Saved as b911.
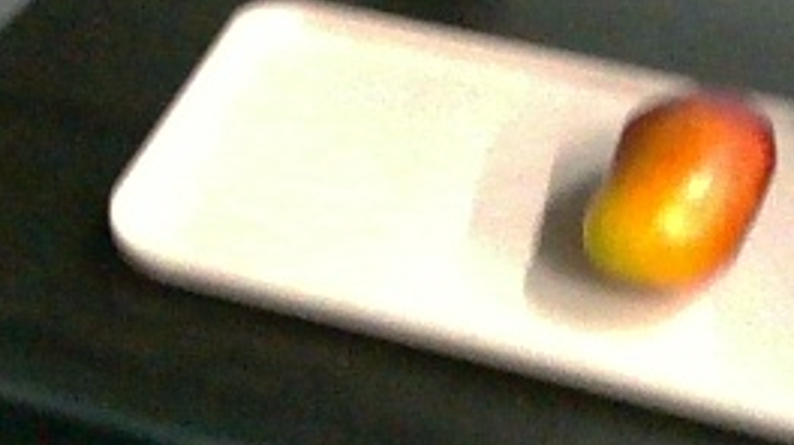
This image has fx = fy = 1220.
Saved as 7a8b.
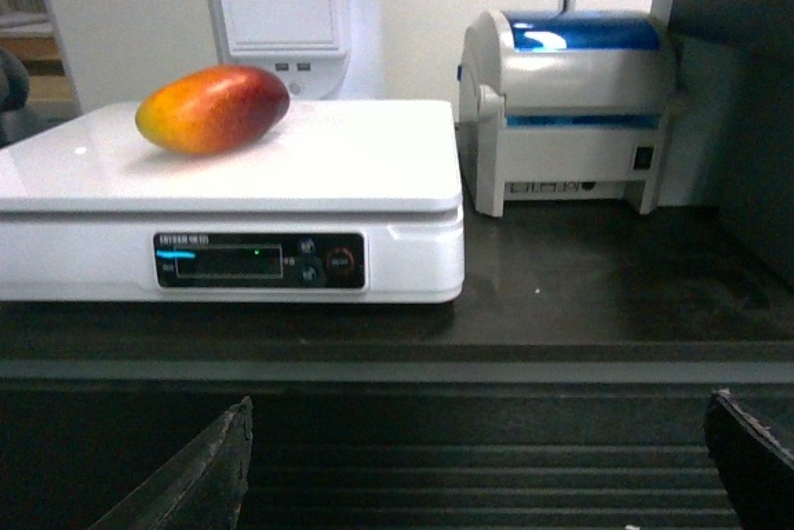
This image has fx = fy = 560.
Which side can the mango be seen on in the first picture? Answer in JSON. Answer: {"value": "right"}
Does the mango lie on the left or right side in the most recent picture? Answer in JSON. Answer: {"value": "left"}
